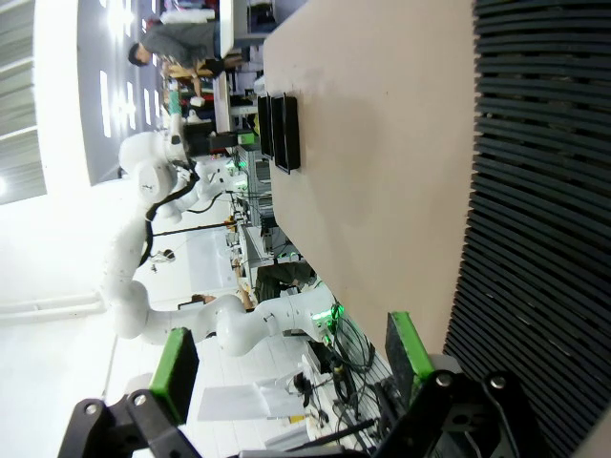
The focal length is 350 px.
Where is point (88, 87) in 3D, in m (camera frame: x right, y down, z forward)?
(-2.788, -1.890, 3.527)

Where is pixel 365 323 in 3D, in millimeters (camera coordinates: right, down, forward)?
(101, 153, 579)

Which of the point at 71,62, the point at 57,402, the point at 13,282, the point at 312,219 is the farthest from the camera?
the point at 13,282

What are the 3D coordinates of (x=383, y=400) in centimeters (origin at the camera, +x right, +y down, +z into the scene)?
(19.2, 41.3, 78.7)

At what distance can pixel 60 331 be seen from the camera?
3.379 m

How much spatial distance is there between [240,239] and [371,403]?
6.968 ft

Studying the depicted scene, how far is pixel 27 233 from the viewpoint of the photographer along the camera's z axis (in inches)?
131.38

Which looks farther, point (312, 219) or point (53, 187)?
point (53, 187)

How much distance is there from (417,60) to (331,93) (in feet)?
0.808

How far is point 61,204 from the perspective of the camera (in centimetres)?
346.3

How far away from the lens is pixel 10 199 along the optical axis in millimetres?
3227

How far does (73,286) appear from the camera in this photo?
3.687 m

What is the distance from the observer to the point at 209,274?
2782mm

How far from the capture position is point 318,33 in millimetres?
564

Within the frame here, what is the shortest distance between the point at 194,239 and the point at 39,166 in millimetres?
2519

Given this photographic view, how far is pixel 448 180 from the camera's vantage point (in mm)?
323

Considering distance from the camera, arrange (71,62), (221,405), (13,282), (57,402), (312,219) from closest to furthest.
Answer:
(312,219)
(221,405)
(57,402)
(71,62)
(13,282)

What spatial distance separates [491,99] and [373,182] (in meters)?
0.255

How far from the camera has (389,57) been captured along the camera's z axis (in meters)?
0.373

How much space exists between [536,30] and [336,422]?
1.275m

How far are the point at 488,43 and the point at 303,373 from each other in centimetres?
136.5

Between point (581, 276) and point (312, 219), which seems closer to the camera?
point (581, 276)

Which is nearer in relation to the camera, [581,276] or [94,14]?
[581,276]
